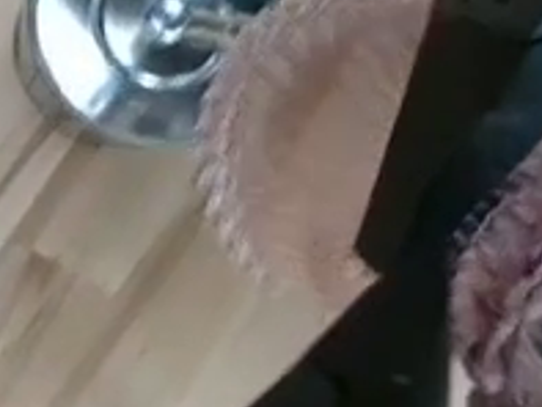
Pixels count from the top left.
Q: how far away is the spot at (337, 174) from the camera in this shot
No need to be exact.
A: 135 mm, roughly.
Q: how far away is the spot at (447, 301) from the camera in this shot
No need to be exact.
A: 89 mm, roughly.
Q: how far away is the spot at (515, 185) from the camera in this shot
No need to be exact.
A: 115 mm, roughly.
